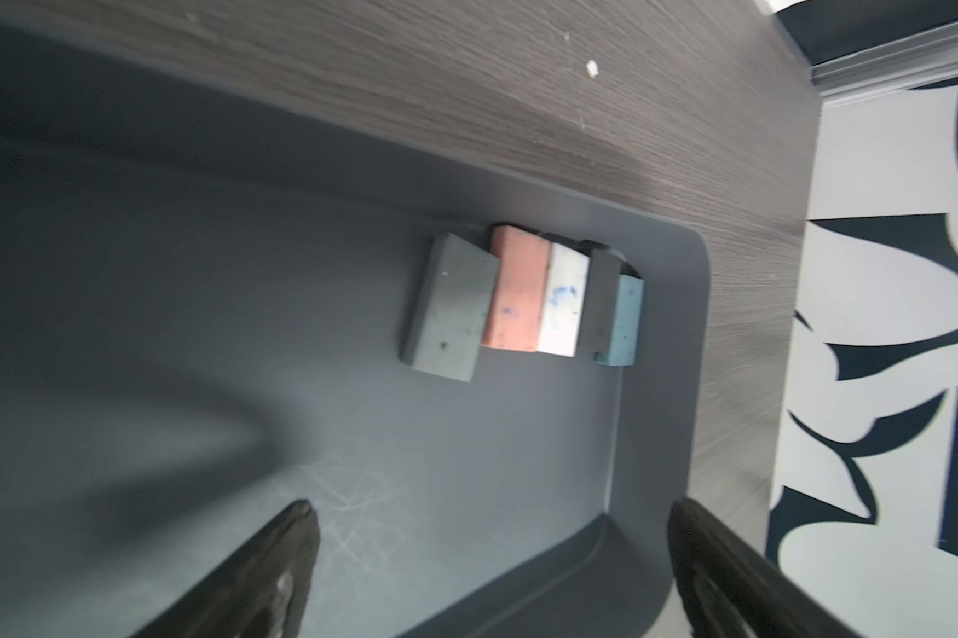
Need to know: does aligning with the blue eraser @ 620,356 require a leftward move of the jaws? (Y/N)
N

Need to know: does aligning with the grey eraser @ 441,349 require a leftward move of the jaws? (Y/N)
Y

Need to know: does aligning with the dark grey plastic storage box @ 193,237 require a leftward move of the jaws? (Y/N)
Y

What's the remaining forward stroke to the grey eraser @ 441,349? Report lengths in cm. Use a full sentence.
The axial distance from the jaws to the grey eraser @ 441,349 is 4 centimetres.

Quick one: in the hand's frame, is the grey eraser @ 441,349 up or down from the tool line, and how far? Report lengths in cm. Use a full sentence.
The up/down move of the end effector in its own frame that lines it up with the grey eraser @ 441,349 is 2 centimetres up.

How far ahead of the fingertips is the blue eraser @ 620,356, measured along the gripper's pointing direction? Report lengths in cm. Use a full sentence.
To be level with the blue eraser @ 620,356, the gripper must still advance 10 centimetres.

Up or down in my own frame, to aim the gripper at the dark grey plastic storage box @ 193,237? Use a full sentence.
In gripper coordinates, the vertical direction toward the dark grey plastic storage box @ 193,237 is up.

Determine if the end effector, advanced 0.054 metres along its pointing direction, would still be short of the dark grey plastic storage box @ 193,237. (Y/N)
N

